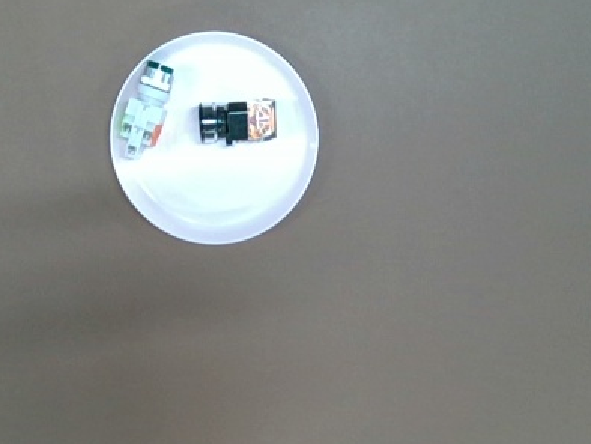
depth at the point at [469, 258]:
58.4 cm.
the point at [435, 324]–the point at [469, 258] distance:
7.3 cm.
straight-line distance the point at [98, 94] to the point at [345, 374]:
36.2 cm.
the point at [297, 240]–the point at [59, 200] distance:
22.9 cm.
